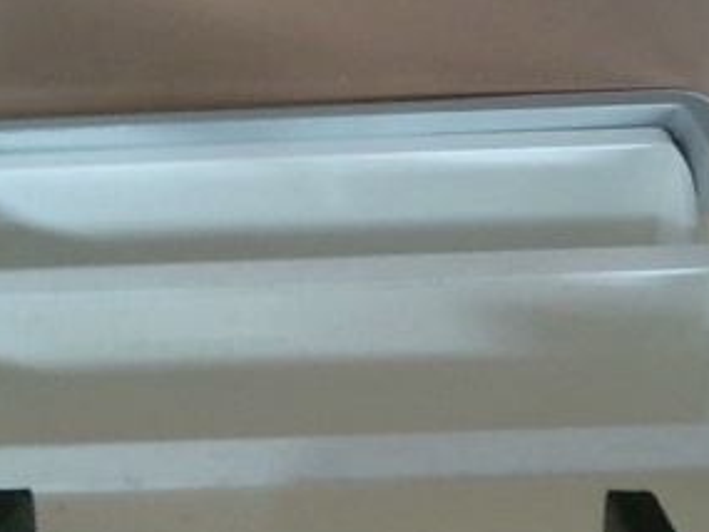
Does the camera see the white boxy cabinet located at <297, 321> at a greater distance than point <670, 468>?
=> yes
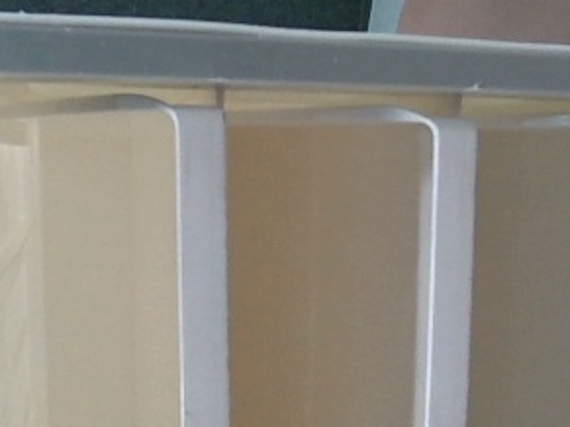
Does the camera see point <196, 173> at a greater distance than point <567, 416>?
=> no
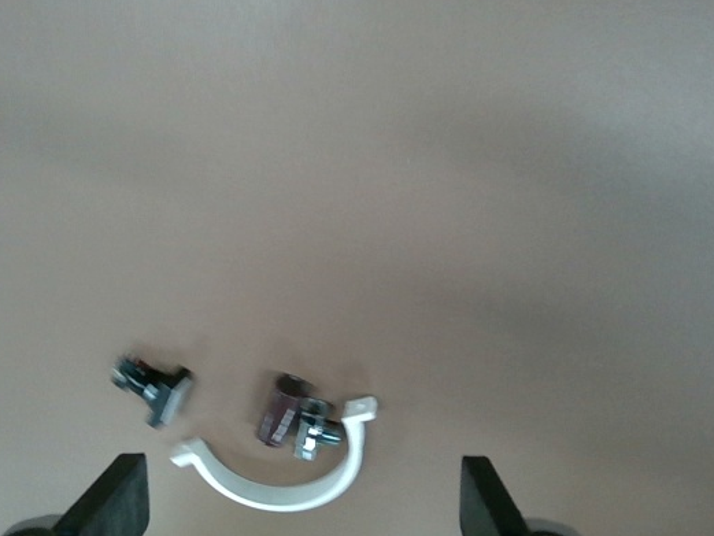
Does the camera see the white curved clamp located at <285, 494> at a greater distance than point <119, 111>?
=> yes
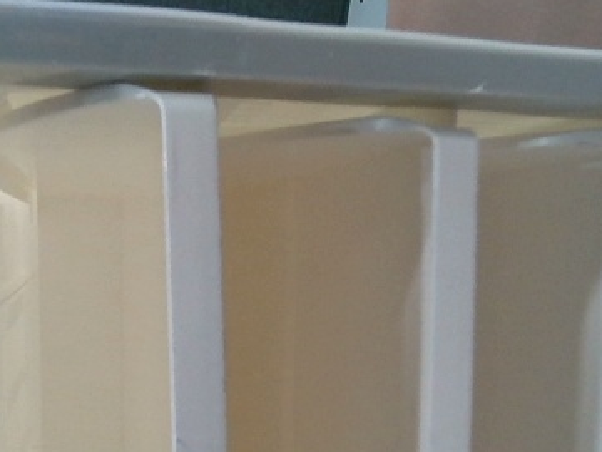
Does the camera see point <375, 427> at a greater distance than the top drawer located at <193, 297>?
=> yes
